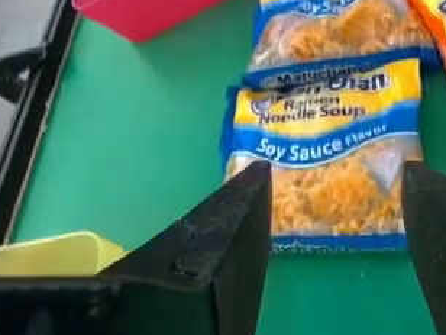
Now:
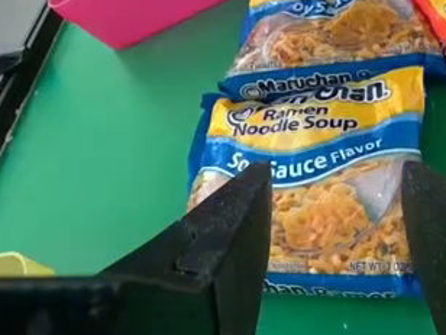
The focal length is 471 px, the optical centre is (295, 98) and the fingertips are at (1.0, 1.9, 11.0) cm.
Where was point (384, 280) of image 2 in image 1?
[394, 238]
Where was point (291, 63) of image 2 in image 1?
[305, 58]
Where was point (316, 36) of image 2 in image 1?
[325, 35]
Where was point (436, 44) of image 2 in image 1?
[429, 38]
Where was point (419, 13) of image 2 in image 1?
[413, 11]
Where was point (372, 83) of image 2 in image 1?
[376, 74]
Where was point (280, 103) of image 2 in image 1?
[297, 94]
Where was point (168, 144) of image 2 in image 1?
[197, 130]
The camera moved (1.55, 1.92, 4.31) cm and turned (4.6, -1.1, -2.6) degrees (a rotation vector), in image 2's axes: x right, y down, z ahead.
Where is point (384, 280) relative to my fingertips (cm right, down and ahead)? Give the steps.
In image 1: (394, 238)
Lens distortion: small
Corrected for the turn = (394, 238) rotated by (-4.6, 1.1, 2.6) degrees = (399, 286)
Parallax in x = 399 − 384 = 15 px
Pixels from centre = 399 − 295 = 104 px
Depth = (focal length × move right − pixels from centre × move ahead) / parallax = (471 × 1.55 − 104 × 4.31) / 15 = (730.05 − 448.24) / 15 = 281.81 / 15 = 18.8 cm
Right of the camera = (x − centre x) × depth / focal length = (384 − 295) × 18.8 / 471 = 3.6 cm
Down from the camera = (y − centre y) × depth / focal length = (280 − 98) × 18.8 / 471 = 7.3 cm
From the fingertips = (right, down, depth) − fingertips = (3.6, 7.3, 18.8) − (1.0, 1.9, 11.0) = (2.6, 5.4, 7.8) cm
If I closed now, would that point be between the fingertips? no
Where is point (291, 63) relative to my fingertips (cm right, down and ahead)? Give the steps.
In image 1: (305, 58)
Lens distortion: small
Corrected for the turn = (305, 58) rotated by (-4.6, 1.1, 2.6) degrees = (315, 97)
Parallax in y = 97 − 63 = 34 px
Pixels from centre = 97 − 98 = -1 px
Depth = (focal length × move down − pixels from centre × move ahead) / parallax = (471 × 1.92 − (-1) × 4.31) / 34 = (904.32 − (-4.31)) / 34 = 908.63 / 34 = 26.7 cm
Right of the camera = (x − centre x) × depth / focal length = (291 − 295) × 26.7 / 471 = -0.2 cm
Down from the camera = (y − centre y) × depth / focal length = (63 − 98) × 26.7 / 471 = -2.0 cm
From the fingertips = (right, down, depth) − fingertips = (-0.2, -2.0, 26.7) − (1.0, 1.9, 11.0) = (-1.2, -3.9, 15.7) cm
If I closed now, would that point be between the fingertips? no
